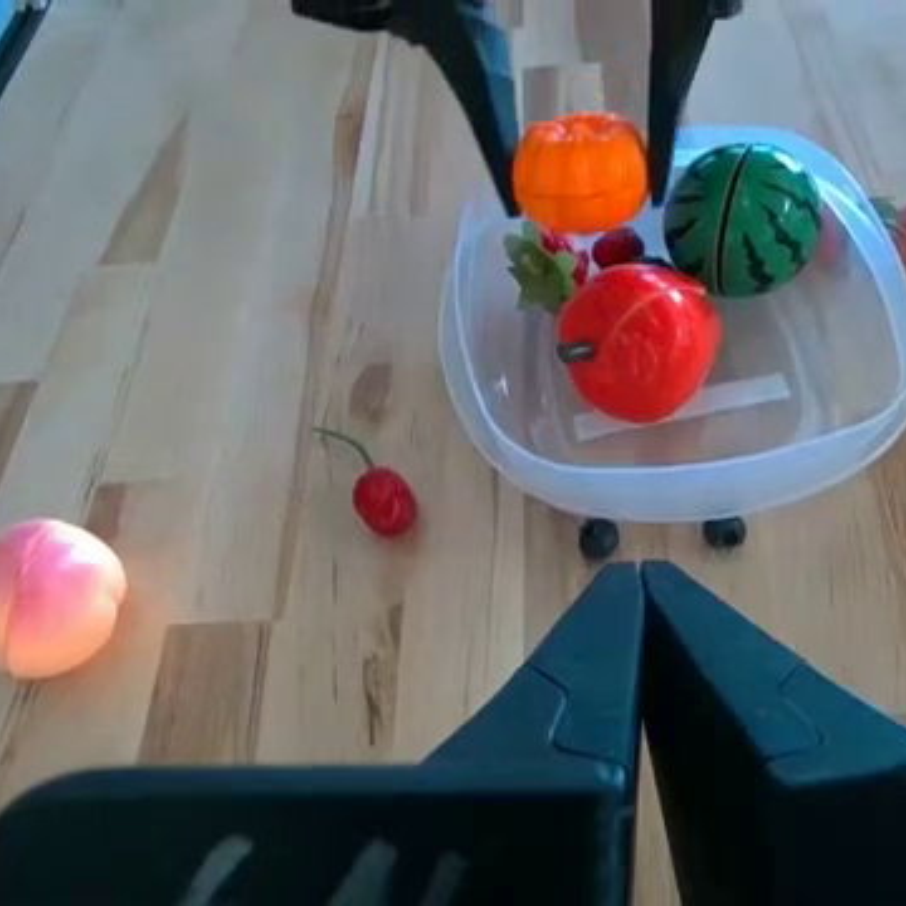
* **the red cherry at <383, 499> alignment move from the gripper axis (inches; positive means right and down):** (-3.2, 2.6)
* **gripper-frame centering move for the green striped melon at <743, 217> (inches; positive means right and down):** (2.3, -1.2)
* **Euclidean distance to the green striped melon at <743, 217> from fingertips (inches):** 10.1
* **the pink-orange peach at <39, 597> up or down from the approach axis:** down
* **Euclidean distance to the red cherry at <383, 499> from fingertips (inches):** 8.3
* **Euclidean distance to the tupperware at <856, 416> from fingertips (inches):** 9.7
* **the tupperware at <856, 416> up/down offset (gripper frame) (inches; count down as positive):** 1.8
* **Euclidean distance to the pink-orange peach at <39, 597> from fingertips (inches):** 9.8
